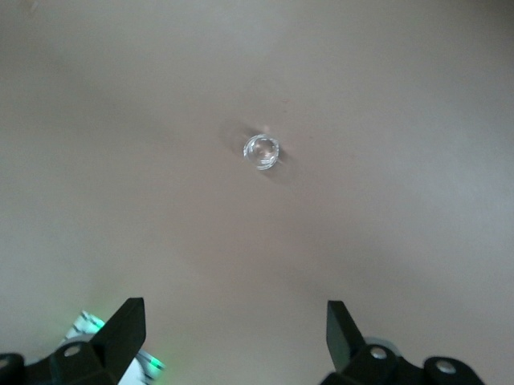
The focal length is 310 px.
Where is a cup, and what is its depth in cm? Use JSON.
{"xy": [262, 151], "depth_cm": 48.9}
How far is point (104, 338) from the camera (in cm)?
11.4
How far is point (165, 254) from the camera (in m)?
0.561
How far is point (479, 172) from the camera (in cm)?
46.1
